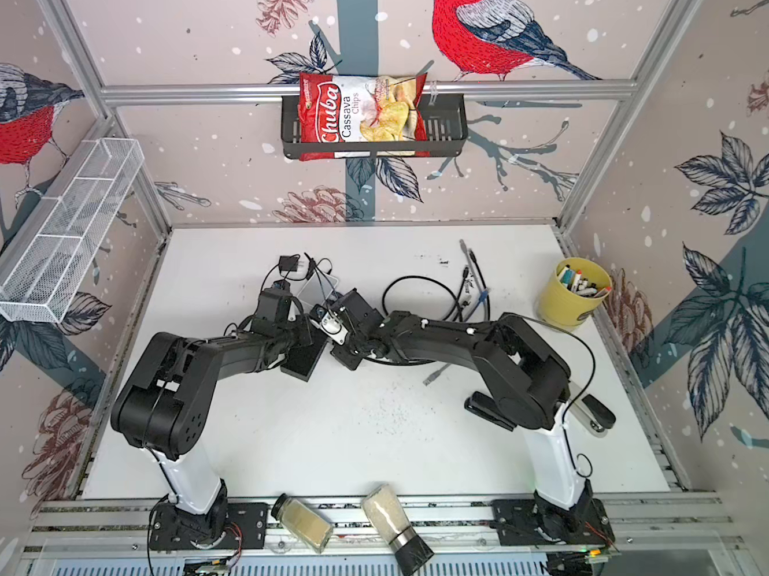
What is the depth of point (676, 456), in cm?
86.6
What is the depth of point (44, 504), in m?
0.78
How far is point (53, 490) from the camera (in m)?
0.80
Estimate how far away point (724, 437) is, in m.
0.76
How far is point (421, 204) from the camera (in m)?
1.26
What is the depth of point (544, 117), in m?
1.05
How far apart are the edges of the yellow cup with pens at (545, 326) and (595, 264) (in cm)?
17.8
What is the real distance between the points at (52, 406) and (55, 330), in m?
0.14
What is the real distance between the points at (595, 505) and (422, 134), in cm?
79.9
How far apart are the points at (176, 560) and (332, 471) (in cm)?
29.8
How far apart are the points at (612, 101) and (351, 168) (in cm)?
65.1
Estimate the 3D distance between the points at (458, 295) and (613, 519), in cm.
52.8
